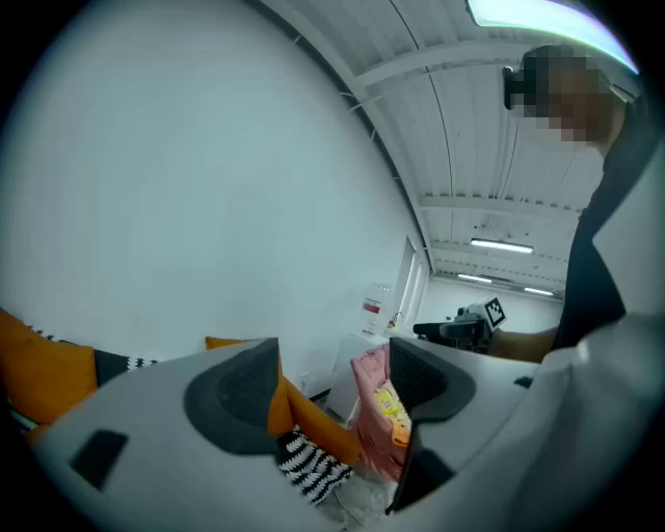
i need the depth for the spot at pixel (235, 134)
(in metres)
Looks like 0.526 metres.

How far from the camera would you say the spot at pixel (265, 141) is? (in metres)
About 0.647 metres.

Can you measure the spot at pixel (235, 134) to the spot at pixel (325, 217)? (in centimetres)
That's roughly 71.3 centimetres.

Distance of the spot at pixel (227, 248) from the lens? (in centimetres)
Depth: 60.8 centimetres.

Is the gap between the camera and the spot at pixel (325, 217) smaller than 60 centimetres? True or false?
false

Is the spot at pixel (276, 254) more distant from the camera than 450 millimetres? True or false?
true

